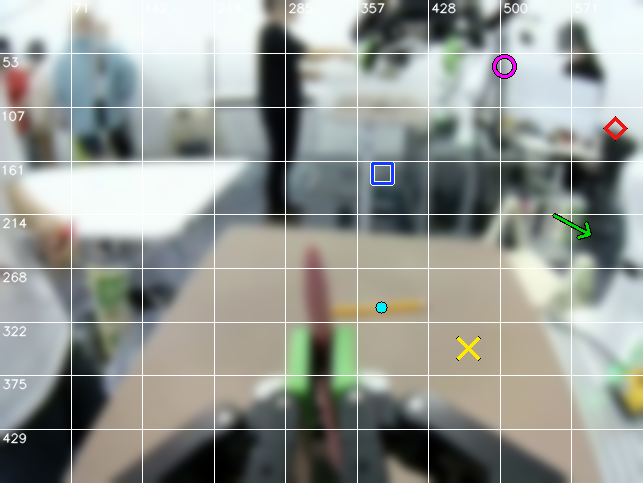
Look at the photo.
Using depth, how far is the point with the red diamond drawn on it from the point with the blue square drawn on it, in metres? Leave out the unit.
2.46
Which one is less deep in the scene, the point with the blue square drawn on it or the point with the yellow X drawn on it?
point with the yellow X drawn on it
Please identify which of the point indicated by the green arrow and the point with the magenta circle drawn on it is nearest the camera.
point with the magenta circle drawn on it
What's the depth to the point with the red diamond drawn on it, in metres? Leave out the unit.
2.79
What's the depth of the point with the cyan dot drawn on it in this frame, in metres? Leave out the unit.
0.58
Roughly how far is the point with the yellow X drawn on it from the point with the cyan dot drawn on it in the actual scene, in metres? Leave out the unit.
0.15
